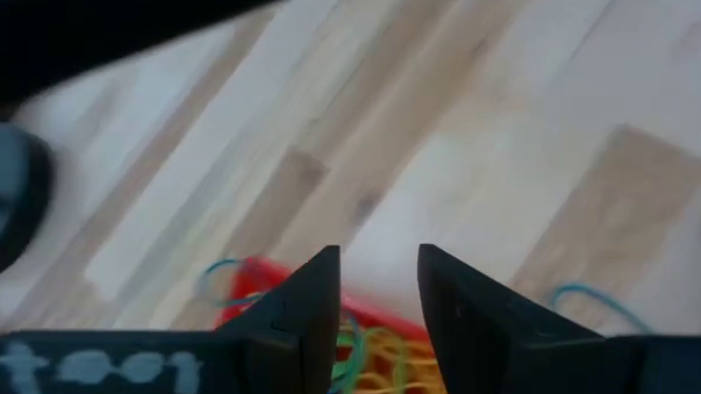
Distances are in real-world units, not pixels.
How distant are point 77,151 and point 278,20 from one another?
0.229m

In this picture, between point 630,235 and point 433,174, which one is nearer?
point 630,235

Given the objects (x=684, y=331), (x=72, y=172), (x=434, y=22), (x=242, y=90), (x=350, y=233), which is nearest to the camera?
(x=684, y=331)

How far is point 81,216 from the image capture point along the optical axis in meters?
0.327

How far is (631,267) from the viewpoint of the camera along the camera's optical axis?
0.620 feet

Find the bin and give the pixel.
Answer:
(251,279)

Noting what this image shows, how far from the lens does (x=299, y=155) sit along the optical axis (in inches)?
10.70

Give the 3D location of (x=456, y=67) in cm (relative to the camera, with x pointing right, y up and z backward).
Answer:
(7.1, 8.6, -25.2)

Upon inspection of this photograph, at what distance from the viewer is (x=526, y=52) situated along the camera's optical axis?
239 millimetres

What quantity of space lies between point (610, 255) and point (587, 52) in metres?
0.122

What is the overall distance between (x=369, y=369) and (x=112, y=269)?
0.227 metres

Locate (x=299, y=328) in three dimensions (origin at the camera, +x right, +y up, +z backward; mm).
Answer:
(-8, -21, -61)

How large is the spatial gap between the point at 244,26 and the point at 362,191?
19.4 cm

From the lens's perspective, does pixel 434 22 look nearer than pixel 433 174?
No

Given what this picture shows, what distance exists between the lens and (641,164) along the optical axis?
201 millimetres

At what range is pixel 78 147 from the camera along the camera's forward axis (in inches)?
13.97

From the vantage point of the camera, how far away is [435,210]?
229 mm

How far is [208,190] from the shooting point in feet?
0.950
